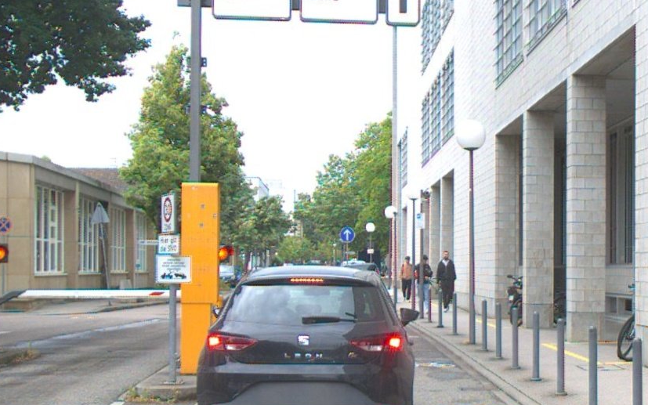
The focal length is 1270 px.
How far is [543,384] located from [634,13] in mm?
6061

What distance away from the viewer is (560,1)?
88.7 ft

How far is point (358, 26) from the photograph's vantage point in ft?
56.0

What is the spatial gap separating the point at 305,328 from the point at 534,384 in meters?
6.56

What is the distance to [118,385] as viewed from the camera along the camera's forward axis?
15.3m

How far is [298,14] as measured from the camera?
55.0 ft

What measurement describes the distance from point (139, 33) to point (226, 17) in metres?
12.6

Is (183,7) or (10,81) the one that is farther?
(10,81)

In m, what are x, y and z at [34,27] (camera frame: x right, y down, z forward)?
(-6.00, -3.47, 27.35)

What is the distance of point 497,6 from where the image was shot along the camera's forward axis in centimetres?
3409

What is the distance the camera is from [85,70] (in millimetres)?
30228

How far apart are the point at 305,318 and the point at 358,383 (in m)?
0.63

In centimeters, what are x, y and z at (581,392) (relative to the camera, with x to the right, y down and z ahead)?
(295, 209, 1433)

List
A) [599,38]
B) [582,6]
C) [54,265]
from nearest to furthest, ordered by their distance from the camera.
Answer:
[599,38]
[582,6]
[54,265]

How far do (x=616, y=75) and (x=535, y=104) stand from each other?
4538 mm

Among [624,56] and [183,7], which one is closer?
[183,7]

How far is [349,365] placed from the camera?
377 inches

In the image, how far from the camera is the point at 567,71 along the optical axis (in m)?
23.7

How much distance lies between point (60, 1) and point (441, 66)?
2481 centimetres

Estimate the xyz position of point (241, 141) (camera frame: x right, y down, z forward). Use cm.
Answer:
(-390, -277, 6152)

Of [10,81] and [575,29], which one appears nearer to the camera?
[575,29]

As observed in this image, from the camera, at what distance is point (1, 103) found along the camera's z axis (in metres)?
32.5

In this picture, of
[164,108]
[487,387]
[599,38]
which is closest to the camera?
[487,387]
